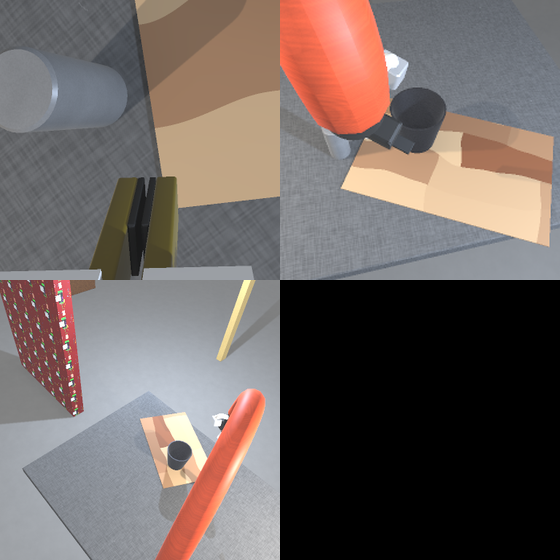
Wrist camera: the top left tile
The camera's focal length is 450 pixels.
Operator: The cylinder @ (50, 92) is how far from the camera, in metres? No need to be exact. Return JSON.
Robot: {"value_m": 0.17}
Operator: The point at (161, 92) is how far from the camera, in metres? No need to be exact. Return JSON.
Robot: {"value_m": 0.23}
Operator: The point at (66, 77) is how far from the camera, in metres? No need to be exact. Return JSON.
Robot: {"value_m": 0.18}
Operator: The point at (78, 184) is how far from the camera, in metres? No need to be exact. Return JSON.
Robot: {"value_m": 0.25}
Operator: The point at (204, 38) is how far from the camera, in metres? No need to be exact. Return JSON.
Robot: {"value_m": 0.22}
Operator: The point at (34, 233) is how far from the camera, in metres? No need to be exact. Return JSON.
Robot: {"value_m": 0.26}
